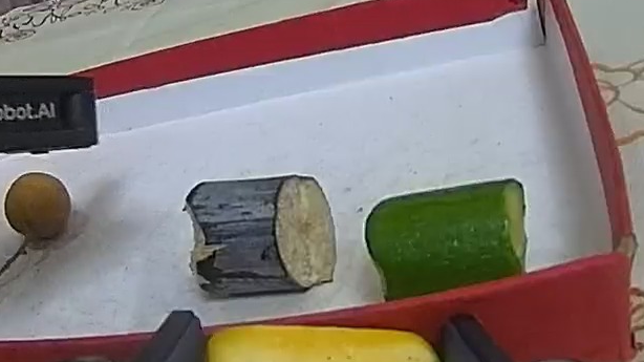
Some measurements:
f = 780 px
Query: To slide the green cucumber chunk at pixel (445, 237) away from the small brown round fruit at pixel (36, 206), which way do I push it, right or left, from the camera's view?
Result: Right.
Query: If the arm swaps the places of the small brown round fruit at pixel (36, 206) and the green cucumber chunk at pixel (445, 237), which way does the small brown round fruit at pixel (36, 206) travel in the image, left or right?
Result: Right.
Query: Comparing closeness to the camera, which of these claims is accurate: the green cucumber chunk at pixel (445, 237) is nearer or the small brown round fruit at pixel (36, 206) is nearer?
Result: The green cucumber chunk is nearer.
